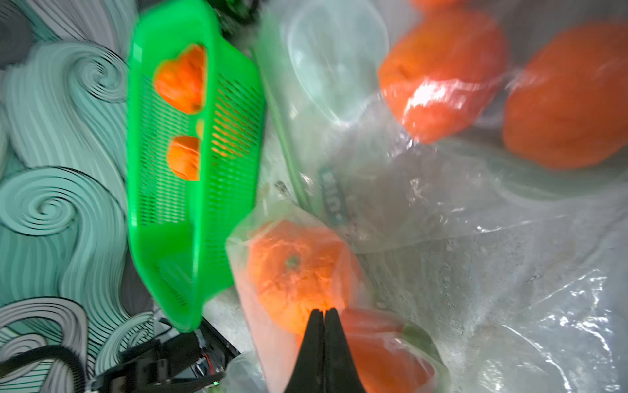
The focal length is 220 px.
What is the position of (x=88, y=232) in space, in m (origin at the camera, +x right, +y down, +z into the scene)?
(-0.539, 0.083, 0.514)

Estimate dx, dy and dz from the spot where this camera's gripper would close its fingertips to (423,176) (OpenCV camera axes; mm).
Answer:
(87, -65, 91)

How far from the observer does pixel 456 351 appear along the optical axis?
0.605 ft

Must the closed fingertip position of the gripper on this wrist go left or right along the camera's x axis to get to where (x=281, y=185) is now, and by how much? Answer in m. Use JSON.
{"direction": "left", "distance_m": 0.049}

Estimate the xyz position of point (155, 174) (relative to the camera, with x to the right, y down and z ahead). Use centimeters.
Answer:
(-29.7, -3.5, 40.0)

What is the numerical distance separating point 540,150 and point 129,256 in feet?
2.634

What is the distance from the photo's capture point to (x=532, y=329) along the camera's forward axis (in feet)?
0.507

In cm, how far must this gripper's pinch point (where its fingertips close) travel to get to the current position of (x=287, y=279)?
4.0

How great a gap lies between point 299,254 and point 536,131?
151 millimetres

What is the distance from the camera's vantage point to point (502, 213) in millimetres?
159

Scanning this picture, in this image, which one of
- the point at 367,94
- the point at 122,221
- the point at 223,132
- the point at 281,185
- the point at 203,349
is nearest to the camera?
the point at 367,94

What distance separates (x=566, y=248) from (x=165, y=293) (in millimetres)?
437

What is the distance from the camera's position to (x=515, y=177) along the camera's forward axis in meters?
0.152

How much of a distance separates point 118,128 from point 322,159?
1.851 feet

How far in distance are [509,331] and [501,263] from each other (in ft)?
0.156

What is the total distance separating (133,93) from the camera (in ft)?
1.196

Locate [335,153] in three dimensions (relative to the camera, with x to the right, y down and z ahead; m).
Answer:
(0.018, -0.041, 0.237)

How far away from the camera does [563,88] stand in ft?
0.368

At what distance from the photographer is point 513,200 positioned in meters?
0.154

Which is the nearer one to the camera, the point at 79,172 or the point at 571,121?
the point at 571,121

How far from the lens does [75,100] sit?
461 mm

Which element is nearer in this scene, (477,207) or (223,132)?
(477,207)

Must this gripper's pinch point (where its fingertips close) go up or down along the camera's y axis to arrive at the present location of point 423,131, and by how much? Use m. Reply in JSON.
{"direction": "up", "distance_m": 0.092}

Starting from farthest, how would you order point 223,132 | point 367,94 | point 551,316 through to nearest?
point 223,132 → point 367,94 → point 551,316

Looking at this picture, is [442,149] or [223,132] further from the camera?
[223,132]

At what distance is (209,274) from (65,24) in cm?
55.9

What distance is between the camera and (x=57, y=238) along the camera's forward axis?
47.6cm
